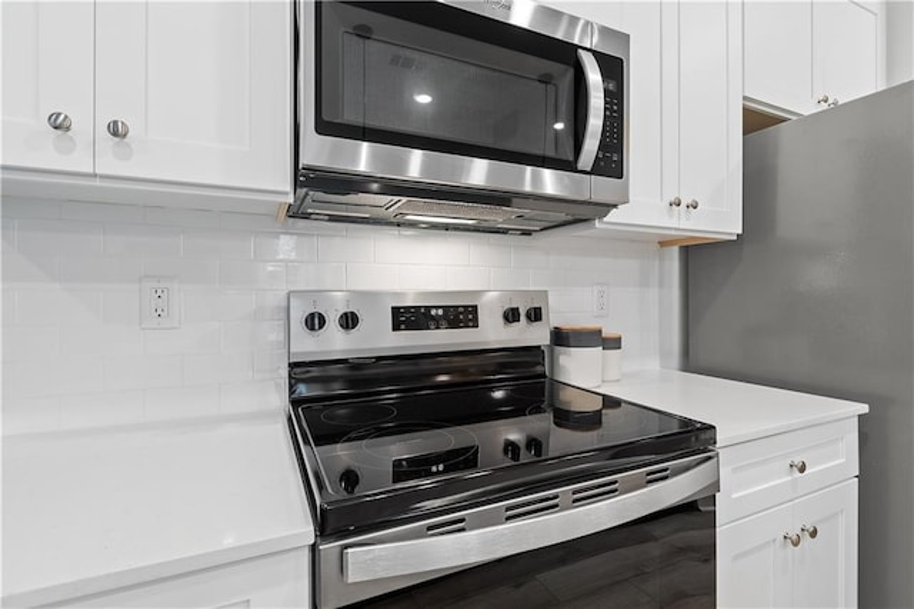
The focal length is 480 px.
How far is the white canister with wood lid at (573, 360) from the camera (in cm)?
158.7
